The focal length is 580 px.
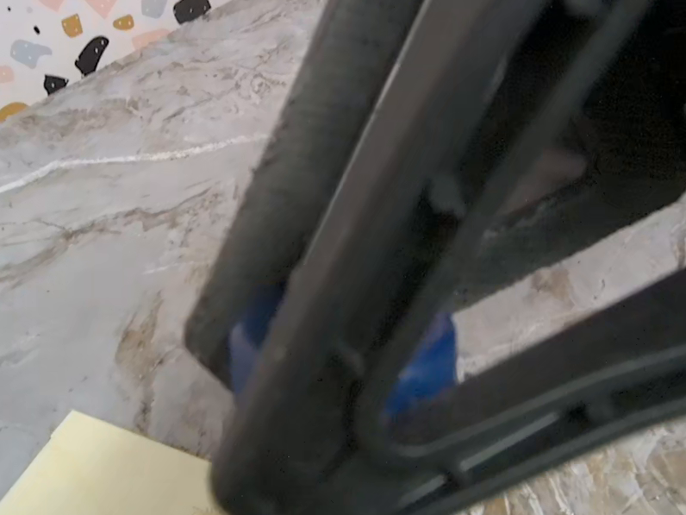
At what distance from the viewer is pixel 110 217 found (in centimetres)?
44.1

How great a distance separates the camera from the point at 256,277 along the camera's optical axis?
7.2 centimetres

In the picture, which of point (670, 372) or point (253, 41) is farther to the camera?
point (253, 41)

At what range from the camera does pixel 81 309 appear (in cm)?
37.5

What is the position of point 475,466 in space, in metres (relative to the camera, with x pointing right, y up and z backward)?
(0.013, -0.019, -0.054)

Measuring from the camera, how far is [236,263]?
72 millimetres

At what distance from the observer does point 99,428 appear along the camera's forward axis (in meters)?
0.310

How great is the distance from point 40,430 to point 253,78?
1.250 feet

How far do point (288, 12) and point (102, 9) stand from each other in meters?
0.205

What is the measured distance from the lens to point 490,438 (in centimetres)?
5.2

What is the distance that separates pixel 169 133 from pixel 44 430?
0.283 meters

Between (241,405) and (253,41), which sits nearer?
(241,405)

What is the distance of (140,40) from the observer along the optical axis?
69.0 cm

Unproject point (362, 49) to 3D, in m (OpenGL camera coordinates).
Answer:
(0.002, 0.023, -0.069)

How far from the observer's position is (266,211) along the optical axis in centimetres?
7.1

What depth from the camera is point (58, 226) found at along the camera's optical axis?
43.9cm

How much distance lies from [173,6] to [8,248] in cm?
40.0

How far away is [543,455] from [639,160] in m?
0.055

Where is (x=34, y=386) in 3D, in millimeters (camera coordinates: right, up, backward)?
(-175, -69, -333)

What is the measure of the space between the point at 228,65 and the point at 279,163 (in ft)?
1.904
